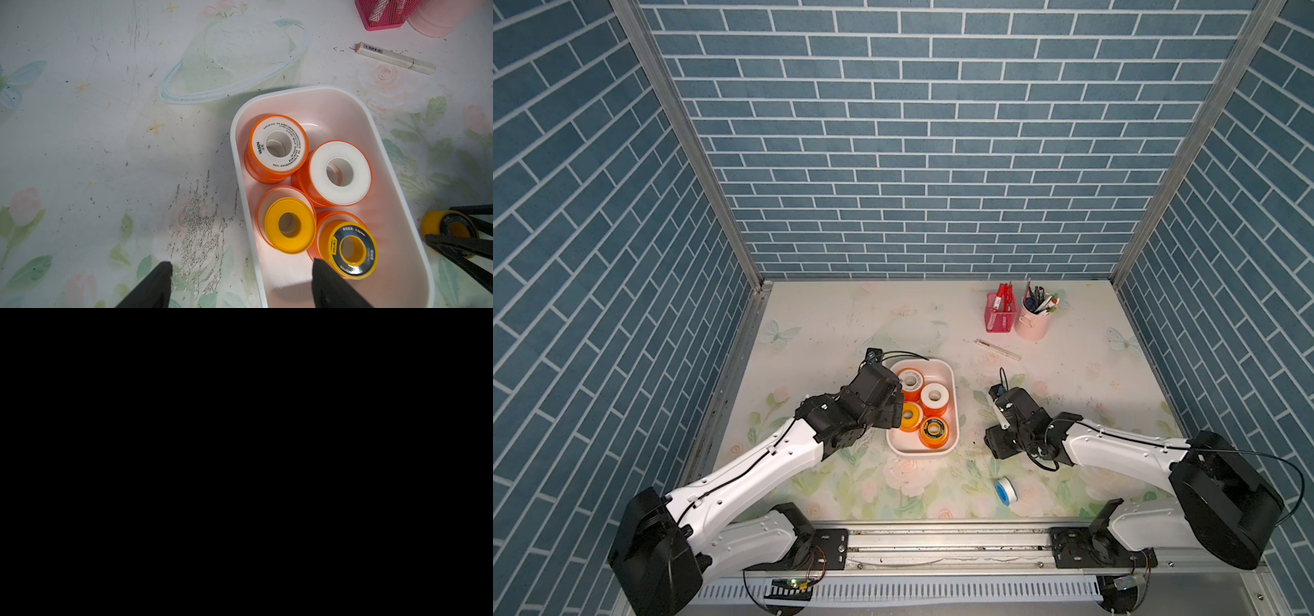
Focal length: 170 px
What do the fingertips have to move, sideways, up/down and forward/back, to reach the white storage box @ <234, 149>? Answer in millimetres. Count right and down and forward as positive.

[-7, -17, 109]

